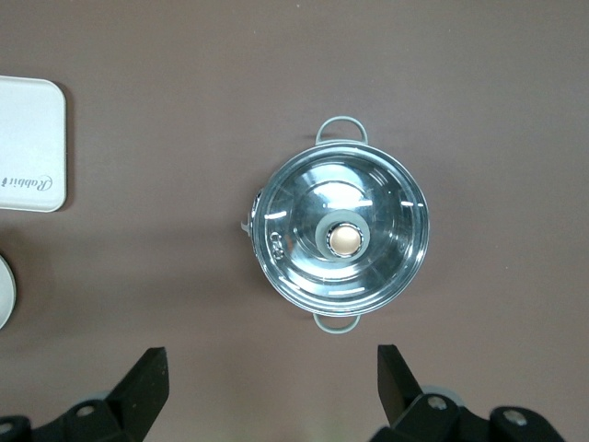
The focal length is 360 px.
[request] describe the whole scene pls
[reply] A round pot with a shiny see-through lid and two loop handles sits on a plain brownish-grey surface. A white rounded-corner item with lettering and part of a white round item are cut off at the left edge. Two black gripper fingers come in from the bottom.
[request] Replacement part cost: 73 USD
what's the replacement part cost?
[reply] 73 USD
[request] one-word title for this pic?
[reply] Pot
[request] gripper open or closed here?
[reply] open
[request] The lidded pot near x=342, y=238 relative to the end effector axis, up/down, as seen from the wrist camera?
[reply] 1 centimetre up.
